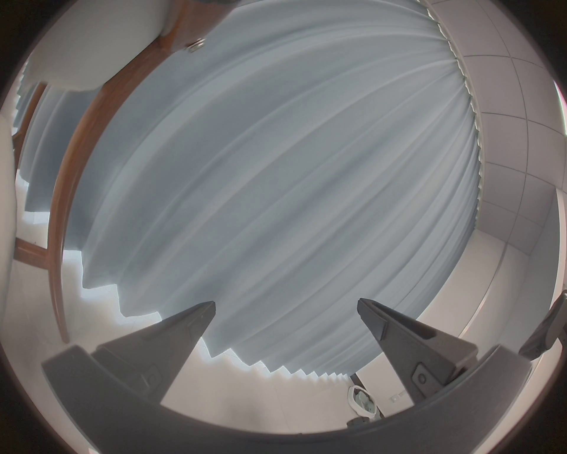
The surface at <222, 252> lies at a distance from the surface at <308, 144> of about 38.9 cm.
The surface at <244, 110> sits 29.2 cm from the camera.
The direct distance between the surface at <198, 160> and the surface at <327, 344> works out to 106.2 cm.
